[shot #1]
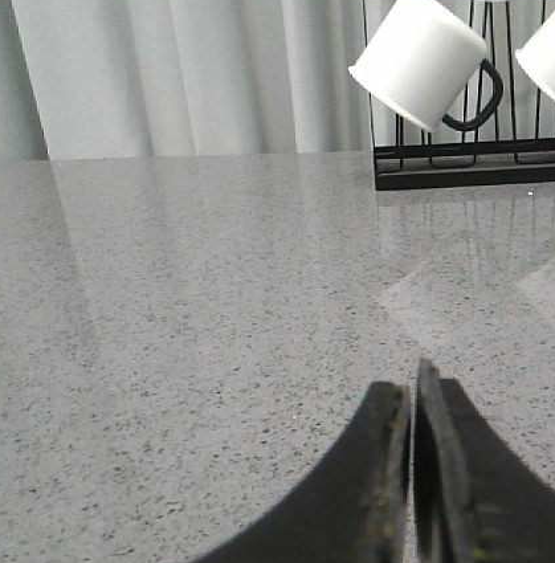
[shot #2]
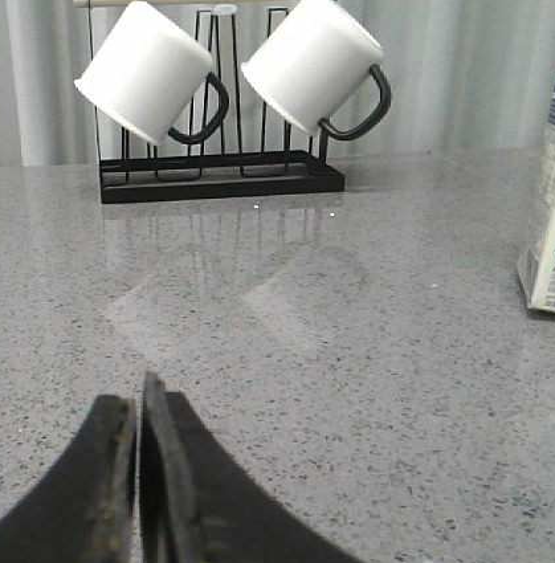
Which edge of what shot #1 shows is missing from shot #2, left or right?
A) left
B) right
A)
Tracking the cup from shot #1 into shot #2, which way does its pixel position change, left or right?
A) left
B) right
A)
